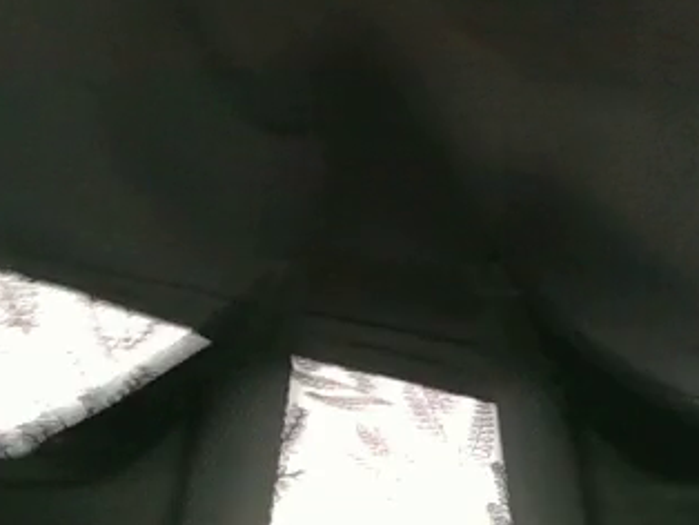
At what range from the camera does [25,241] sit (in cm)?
16.3

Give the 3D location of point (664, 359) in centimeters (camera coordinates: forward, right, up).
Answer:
(15.7, 5.7, -1.7)

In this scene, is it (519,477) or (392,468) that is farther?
(392,468)

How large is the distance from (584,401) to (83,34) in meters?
0.09

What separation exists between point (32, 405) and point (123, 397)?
0.372 feet

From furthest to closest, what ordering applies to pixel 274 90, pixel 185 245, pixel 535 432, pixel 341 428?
pixel 341 428, pixel 185 245, pixel 274 90, pixel 535 432

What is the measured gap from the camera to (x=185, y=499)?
6.7 centimetres

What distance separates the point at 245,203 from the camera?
148mm

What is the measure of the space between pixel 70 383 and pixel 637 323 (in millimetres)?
115

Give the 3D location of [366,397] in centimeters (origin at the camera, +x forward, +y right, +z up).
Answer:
(17.6, 0.3, -2.6)

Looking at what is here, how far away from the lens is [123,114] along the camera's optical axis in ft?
0.46

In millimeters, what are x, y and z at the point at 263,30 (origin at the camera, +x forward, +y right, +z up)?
(126, -13, 34)

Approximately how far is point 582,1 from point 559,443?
67 millimetres

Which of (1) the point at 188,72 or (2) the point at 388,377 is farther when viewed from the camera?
(2) the point at 388,377

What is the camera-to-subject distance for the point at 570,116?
0.13 m

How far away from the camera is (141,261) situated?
0.16 metres

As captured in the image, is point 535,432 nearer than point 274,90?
Yes

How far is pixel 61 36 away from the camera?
0.438ft

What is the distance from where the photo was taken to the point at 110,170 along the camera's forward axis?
149 mm

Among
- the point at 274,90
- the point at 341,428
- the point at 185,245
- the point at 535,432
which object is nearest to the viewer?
the point at 535,432

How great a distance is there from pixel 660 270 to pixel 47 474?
0.396ft

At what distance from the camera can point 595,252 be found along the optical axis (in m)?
0.14

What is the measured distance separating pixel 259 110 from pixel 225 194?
0.02 m
